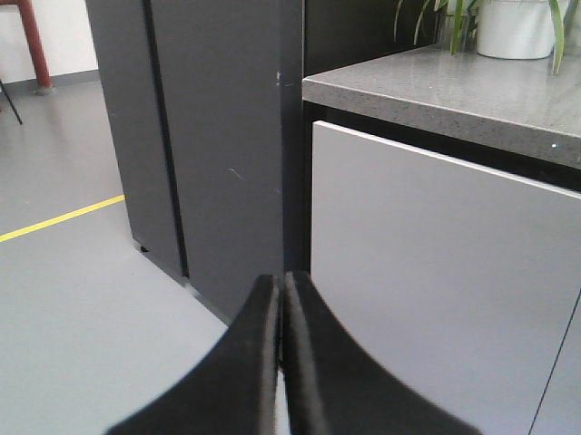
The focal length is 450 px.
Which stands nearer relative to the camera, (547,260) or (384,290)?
(547,260)

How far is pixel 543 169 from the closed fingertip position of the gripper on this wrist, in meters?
0.56

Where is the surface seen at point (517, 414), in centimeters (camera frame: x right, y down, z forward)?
(36.3, 33.1, 68.8)

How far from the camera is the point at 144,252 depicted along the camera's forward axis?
173.2cm

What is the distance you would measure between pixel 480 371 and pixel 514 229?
257 millimetres

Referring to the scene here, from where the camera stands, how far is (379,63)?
0.88m

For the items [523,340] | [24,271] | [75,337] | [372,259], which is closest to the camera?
[523,340]

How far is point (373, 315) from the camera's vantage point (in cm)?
85.0

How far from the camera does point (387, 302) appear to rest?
815mm

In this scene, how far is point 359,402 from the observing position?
6.5 centimetres

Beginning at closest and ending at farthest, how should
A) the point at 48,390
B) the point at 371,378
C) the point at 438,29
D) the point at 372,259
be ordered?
the point at 371,378, the point at 372,259, the point at 438,29, the point at 48,390

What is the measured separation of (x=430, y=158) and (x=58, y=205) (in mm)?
1930

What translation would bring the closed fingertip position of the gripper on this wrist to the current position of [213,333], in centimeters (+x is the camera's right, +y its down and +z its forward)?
(-19.4, 37.6, 122.7)

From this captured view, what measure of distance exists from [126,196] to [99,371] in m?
0.63

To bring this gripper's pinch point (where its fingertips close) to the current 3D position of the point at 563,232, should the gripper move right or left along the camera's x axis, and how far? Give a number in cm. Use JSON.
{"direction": "right", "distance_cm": 34.8}

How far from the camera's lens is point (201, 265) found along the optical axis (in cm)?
136.5

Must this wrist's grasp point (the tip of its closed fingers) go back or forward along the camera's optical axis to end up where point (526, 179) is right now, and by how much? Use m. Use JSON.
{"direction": "forward", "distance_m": 0.453}

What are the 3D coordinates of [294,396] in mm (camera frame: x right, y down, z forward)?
(3, 42, 96)

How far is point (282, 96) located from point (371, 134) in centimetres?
21.3

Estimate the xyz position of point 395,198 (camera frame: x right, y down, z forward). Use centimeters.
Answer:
(18.7, 0.3, 72.5)

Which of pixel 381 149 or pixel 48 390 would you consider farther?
pixel 48 390

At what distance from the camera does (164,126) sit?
4.144 ft

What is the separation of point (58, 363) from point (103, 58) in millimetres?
902

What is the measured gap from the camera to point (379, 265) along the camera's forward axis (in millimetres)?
798

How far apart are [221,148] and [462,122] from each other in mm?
602

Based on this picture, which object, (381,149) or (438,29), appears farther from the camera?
(438,29)

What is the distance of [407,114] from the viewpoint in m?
0.67
